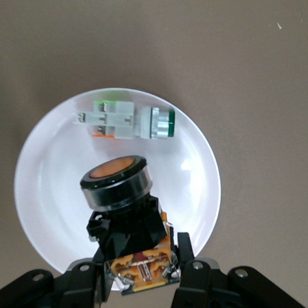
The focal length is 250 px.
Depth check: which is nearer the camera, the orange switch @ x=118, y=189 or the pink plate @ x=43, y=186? The orange switch
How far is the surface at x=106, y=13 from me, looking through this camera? 22.7 centimetres
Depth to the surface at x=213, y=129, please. 23.3 centimetres
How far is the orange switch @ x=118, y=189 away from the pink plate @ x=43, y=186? 14.7 centimetres
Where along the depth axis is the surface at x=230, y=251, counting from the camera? 24.2 centimetres
